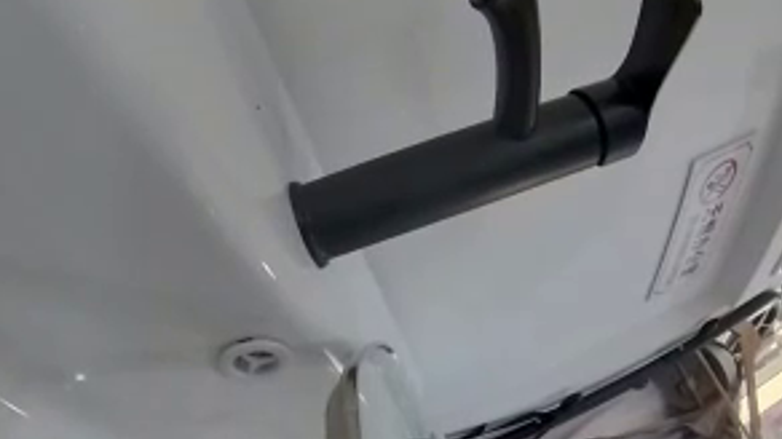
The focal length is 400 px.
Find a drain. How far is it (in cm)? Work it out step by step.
Pixel: (247, 360)
Opposite edges: (218, 358), (287, 358)
Span in the image = 287 − 218 = 69 px
Actual span ≈ 2.9 cm
Depth = focal length × actual span ÷ span in the image = 400 × 2.9 ÷ 69 = 16.8 cm
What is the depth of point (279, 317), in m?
0.155
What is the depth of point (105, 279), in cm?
11.8
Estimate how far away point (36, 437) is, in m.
0.128
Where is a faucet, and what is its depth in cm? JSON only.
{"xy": [534, 140], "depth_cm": 18.3}
